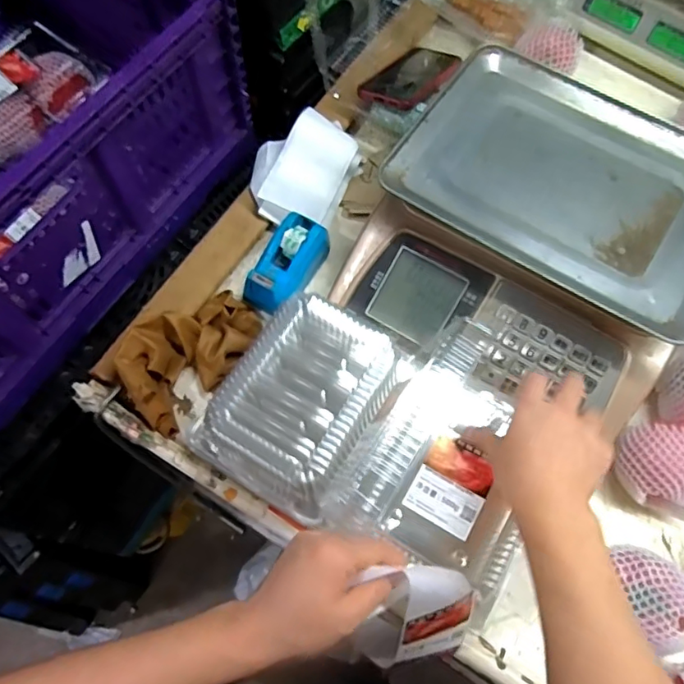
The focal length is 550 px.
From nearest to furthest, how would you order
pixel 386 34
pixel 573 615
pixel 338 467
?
1. pixel 573 615
2. pixel 338 467
3. pixel 386 34

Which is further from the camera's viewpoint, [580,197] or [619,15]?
[619,15]

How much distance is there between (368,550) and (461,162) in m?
0.397

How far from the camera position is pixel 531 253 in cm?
54.7

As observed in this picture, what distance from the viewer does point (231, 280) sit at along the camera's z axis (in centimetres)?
64.1

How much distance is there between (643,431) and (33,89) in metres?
0.791

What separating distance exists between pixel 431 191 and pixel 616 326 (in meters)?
0.220

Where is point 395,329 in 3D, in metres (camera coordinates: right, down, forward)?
(0.056, -0.013, 0.581)

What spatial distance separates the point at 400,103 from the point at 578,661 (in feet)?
1.922

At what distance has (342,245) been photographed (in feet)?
2.170

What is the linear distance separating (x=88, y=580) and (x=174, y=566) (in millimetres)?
359

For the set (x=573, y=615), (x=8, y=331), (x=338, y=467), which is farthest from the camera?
(x=8, y=331)

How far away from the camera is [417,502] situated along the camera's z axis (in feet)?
1.546

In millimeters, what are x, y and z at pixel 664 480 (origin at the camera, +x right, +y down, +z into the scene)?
(296, 128, 513)

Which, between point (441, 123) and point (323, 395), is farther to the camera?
point (441, 123)

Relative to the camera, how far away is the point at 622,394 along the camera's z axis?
53.2 cm

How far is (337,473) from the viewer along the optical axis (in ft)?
1.526

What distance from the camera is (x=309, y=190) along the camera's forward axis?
0.655 m

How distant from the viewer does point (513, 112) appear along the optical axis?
599 millimetres

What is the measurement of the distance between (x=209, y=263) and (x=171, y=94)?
17.8cm

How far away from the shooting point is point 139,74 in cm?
50.2

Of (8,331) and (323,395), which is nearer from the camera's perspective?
(323,395)

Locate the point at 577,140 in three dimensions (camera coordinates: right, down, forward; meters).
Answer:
(0.243, -0.208, 0.586)
